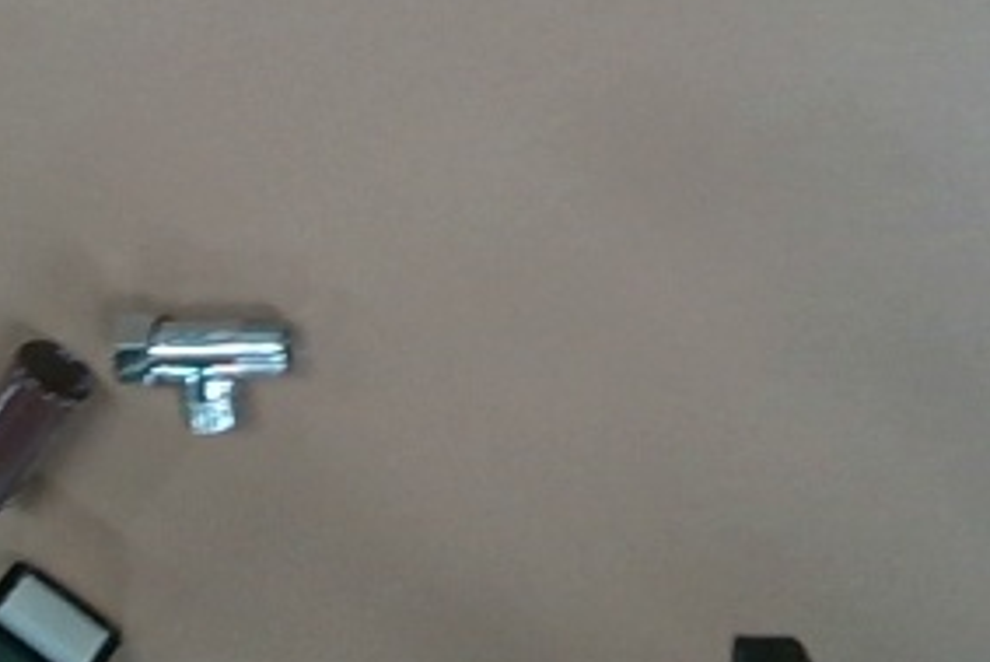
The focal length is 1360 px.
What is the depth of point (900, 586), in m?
0.461
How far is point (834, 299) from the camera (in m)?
0.438
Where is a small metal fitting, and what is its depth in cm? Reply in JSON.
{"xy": [197, 355], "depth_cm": 45.6}
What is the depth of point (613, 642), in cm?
48.2
